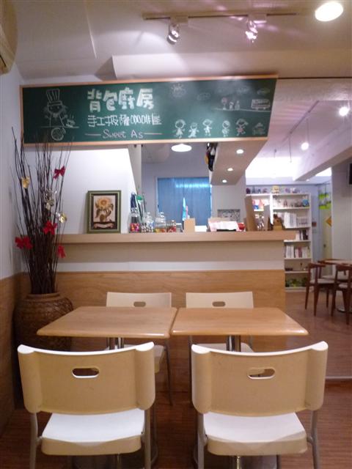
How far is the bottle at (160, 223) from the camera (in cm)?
263.1
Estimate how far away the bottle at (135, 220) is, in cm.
247.0
